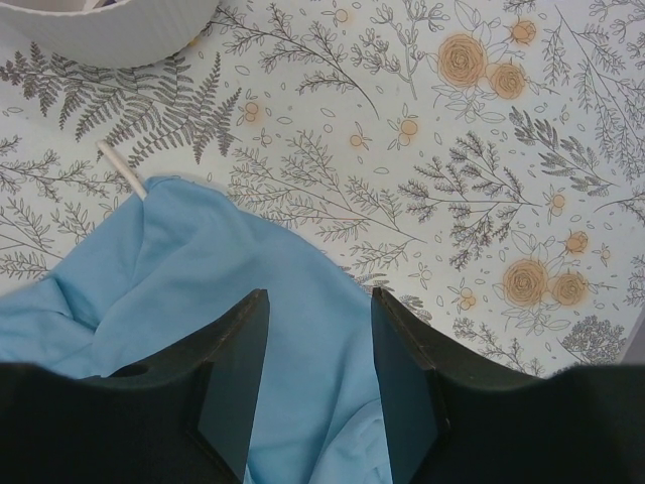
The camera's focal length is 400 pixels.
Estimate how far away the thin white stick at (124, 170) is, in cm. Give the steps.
Actual size: about 4.8 cm
Edge pixels: (100, 141), (145, 196)
Size in the image = sqrt((145 - 100)^2 + (196 - 141)^2) = 71 px
Distance from the camera = focal length * actual size / size in the image = 400 * 4.8 / 71 = 27.0 cm
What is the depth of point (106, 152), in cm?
26.4
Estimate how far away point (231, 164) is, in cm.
28.2
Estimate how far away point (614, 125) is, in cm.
31.9
